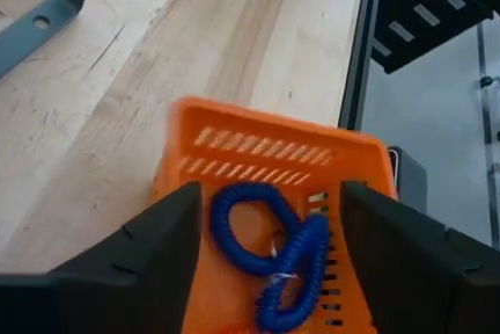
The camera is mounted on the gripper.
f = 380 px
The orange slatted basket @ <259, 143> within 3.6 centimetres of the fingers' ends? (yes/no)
no
